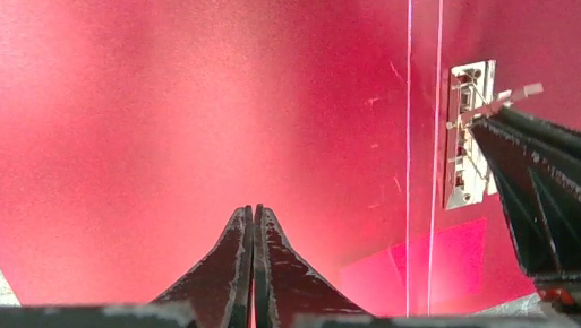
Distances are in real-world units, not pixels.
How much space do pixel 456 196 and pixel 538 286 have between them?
0.102 m

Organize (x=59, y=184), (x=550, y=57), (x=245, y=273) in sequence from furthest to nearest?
(x=550, y=57) > (x=59, y=184) > (x=245, y=273)

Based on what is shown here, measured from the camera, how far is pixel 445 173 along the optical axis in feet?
1.048

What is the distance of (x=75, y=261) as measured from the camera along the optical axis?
0.266 meters

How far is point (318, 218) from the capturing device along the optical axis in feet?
1.000

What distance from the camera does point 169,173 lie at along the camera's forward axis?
258 millimetres

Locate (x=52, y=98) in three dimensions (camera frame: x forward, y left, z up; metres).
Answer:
(0.222, 0.111, 0.030)

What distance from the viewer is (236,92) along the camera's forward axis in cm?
24.9

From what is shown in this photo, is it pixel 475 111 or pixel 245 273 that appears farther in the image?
pixel 475 111

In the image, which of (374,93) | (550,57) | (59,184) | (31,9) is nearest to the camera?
(31,9)

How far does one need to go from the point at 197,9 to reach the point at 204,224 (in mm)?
121

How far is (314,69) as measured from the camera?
256mm

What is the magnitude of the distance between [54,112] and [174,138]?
0.059m

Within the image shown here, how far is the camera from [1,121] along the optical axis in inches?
8.60

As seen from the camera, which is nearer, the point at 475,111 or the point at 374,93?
the point at 374,93

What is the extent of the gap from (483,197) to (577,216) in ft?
0.394

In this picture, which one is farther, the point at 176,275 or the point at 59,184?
the point at 176,275

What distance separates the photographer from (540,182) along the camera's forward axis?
0.759 ft

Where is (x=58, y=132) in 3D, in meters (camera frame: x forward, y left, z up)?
(0.229, 0.112, 0.015)

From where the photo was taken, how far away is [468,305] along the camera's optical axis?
39.3 centimetres

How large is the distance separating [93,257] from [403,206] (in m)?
0.192

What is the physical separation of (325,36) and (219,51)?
55 mm

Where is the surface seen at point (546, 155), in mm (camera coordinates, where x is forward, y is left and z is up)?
(224, -113, 4)
